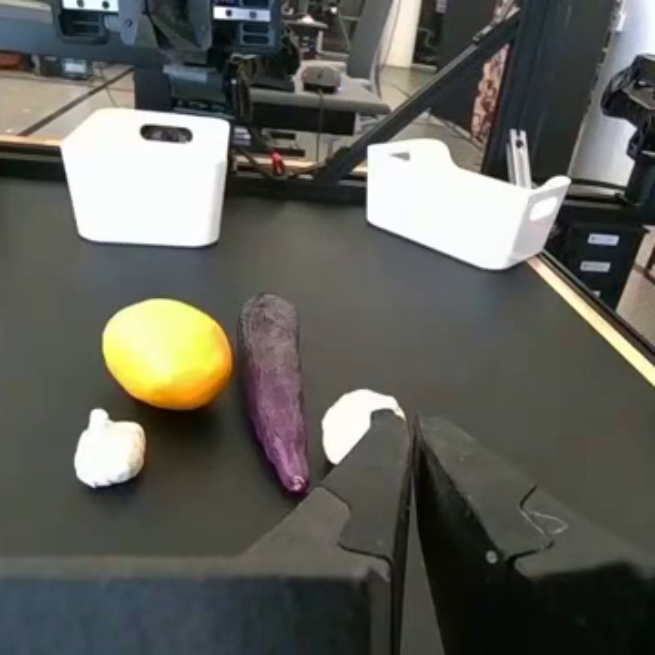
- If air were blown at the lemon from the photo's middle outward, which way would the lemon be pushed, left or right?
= left
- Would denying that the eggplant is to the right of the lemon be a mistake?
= yes
